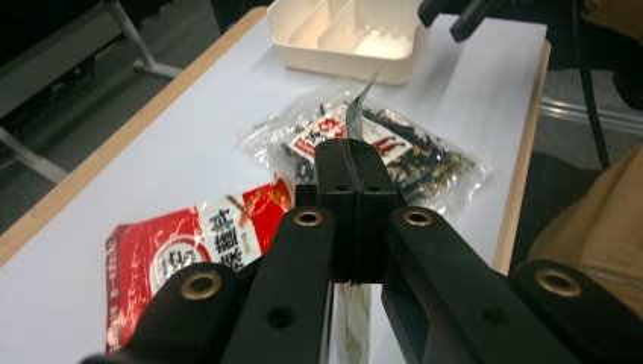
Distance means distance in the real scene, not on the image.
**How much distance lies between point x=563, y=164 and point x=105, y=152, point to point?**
69.1 centimeters

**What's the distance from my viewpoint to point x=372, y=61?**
45.4 centimeters

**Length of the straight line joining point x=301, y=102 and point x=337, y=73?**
7.7 centimeters

